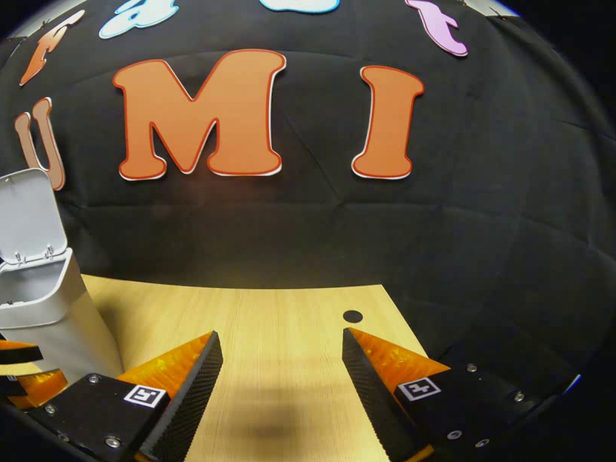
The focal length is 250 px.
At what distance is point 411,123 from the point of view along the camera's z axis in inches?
17.19

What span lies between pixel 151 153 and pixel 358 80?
44.7 centimetres

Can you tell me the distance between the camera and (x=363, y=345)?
12.3 centimetres

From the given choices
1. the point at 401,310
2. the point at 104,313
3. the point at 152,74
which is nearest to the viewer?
the point at 152,74

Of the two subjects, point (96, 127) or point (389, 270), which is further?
point (389, 270)

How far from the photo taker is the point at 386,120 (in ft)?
1.41

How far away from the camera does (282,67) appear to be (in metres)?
0.34

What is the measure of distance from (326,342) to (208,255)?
37.4 centimetres

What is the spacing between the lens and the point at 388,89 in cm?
39.3

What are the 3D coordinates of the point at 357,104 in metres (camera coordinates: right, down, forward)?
(0.105, -0.276, 0.405)

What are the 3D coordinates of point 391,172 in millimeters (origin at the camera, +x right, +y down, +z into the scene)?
(186, -143, 496)

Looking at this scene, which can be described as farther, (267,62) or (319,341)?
(319,341)

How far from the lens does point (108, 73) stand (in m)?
0.26

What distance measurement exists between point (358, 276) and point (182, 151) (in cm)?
57.0

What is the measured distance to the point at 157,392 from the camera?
0.06m

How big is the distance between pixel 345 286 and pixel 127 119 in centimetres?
73.5

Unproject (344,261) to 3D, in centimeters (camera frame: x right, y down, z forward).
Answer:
(9.7, 9.1, 62.7)

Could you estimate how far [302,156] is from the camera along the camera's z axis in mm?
454

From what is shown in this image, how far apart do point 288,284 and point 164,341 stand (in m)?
0.37

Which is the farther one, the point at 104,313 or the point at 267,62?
the point at 104,313

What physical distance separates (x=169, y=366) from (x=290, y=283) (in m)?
0.57

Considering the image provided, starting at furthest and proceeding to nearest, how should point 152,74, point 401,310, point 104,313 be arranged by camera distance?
point 401,310, point 104,313, point 152,74

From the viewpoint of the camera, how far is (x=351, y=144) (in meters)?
0.45
